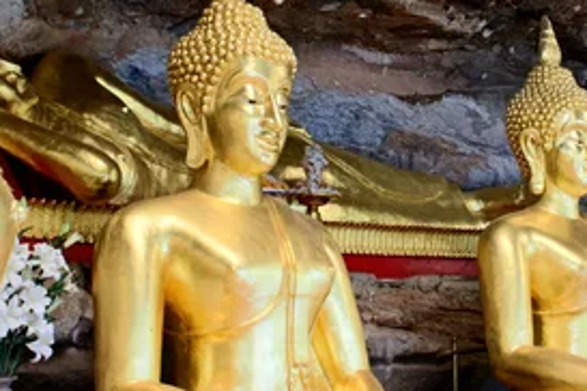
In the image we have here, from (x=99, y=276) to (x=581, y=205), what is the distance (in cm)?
392

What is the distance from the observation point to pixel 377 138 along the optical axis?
6.35 meters

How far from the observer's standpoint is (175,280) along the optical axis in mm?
3596

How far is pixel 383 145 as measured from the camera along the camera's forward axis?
638 cm

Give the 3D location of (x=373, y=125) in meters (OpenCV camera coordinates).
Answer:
(0.36, -0.32, 6.35)

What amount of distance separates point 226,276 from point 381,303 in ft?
7.07

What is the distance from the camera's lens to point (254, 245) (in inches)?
144

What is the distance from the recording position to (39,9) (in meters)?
4.98

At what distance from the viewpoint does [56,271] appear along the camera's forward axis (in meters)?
3.57

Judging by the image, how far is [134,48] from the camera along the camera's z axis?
548 centimetres

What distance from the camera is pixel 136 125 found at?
491 centimetres

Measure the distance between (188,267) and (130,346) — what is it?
289mm

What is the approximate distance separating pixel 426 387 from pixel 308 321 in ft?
7.42

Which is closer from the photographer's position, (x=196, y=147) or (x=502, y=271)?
(x=196, y=147)

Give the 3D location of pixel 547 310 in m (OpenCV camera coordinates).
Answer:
(0.89, 0.41, 4.89)

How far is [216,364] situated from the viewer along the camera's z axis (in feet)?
11.9

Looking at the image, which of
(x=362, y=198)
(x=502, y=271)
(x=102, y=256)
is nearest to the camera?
(x=102, y=256)

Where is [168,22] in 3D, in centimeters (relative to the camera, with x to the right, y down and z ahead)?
(-49, -68, 553)

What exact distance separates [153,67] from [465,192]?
1523mm

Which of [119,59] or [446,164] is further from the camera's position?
[446,164]

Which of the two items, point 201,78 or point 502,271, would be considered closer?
point 201,78

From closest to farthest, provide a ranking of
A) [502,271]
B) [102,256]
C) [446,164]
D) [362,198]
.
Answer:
[102,256]
[502,271]
[362,198]
[446,164]

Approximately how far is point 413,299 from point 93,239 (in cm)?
173
